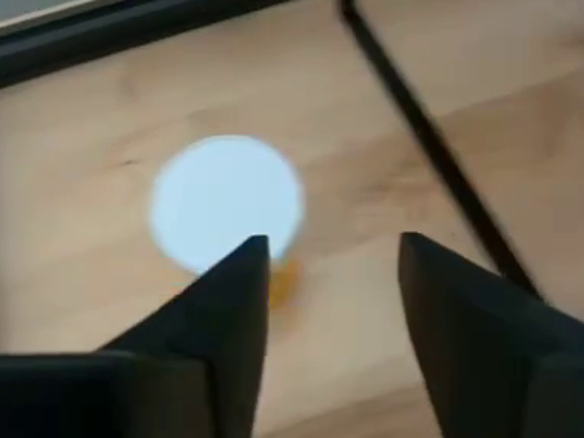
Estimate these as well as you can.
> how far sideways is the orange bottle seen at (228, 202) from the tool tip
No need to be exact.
left: 3 cm
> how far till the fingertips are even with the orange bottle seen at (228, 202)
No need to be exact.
around 4 cm
